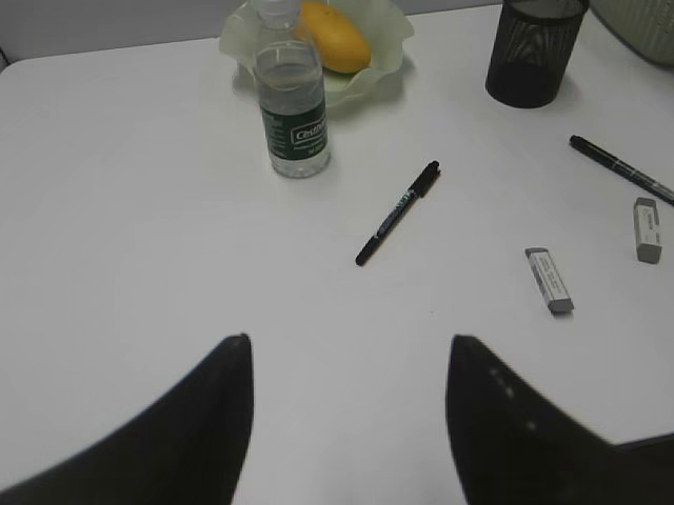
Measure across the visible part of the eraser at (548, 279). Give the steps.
True size: about 6.1 cm
Edge pixels: (535, 247), (564, 314)
Size in pixels = sqrt((564 - 535)^2 + (314 - 247)^2) = 73 px
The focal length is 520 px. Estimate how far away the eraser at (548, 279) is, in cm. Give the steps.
Depth = focal length * true size / size in pixels = 520 * 6.1 / 73 = 43.5 cm
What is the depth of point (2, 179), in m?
0.518
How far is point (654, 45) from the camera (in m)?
0.597
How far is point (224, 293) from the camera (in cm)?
42.3
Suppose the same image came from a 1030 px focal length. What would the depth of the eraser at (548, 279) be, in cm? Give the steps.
Depth = focal length * true size / size in pixels = 1030 * 6.1 / 73 = 86.1 cm
